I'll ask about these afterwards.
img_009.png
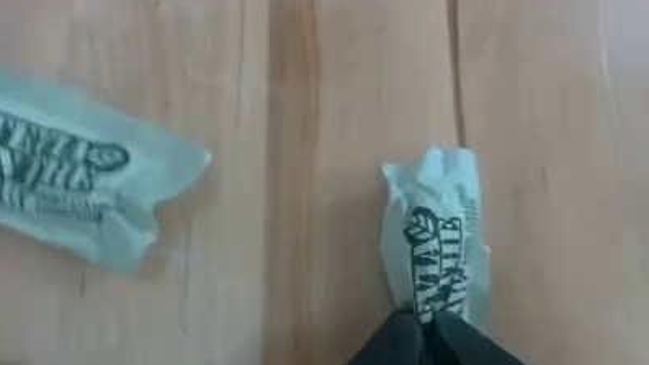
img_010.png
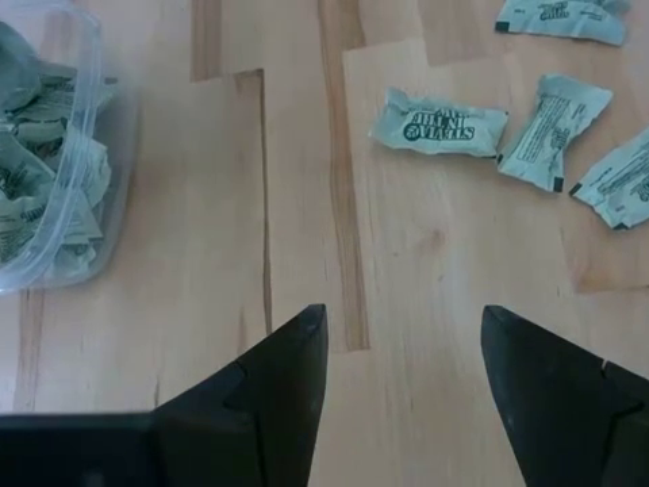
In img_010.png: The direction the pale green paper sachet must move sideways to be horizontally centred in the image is left.
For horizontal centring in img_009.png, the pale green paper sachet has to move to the left.
